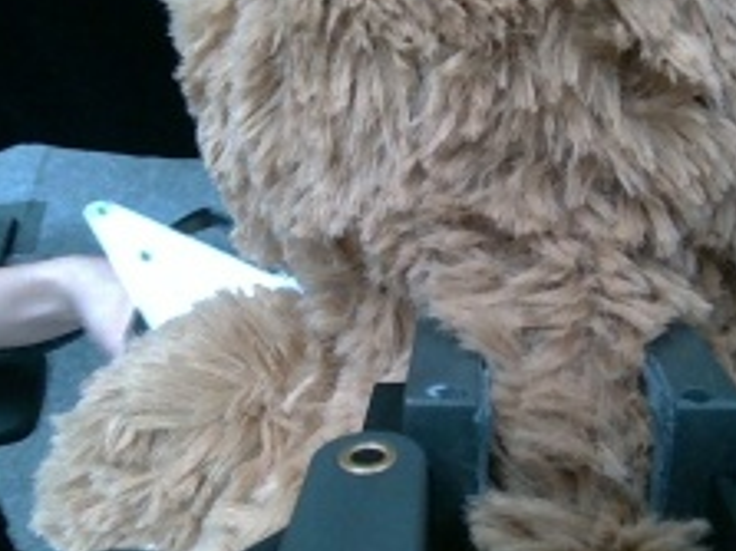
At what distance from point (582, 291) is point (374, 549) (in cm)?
4.5

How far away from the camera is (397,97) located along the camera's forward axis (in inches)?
3.58

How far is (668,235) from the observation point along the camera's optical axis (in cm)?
9.0

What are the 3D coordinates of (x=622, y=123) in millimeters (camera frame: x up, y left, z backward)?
(19, -32, -86)

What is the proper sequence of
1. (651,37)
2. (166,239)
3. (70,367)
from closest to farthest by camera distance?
(651,37) → (166,239) → (70,367)

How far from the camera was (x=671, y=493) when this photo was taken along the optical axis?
8.0 cm

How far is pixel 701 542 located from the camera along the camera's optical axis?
78 mm

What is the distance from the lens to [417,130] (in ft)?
0.300

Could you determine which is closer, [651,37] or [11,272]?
[651,37]

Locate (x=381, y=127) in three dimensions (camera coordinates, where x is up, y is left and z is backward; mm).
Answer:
(19, -2, -93)

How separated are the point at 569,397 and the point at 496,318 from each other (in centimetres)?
1.4

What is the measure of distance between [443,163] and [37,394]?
1.637 feet

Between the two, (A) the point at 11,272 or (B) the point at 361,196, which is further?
(A) the point at 11,272

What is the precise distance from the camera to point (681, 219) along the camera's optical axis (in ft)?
0.293

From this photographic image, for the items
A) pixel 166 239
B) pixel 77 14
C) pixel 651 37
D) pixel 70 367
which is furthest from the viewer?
pixel 70 367

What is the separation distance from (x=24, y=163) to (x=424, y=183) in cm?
178.8

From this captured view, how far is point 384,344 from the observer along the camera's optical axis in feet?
0.383

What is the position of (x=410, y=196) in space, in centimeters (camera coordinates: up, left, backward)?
(1.0, -0.6, -9.4)

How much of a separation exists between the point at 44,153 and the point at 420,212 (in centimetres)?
179.3

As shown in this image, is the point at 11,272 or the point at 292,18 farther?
the point at 11,272

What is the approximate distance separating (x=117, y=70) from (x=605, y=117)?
1300mm

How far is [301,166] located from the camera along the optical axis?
10.0cm

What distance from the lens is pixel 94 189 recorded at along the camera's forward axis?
1.644 m
